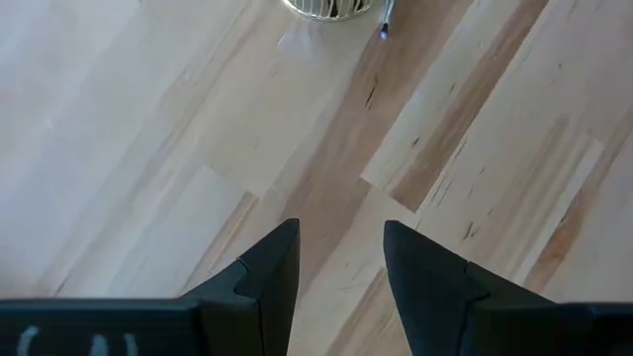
Input: what is distance of the surface at <422, 215> to the camera
(Unit: inches) A rough figure will do.
Output: 8
Input: What's the camera's distance to the surface at <270, 145> (inches)? A rough figure will do.
Output: 8
Input: Can you measure the surface at <270, 145> to the surface at <262, 225> (inches)? A rough figure will do.
Output: 2
Input: I'd like the distance from the camera to the surface at <99, 145>. (Unit: inches) A rough figure will do.
Output: 8
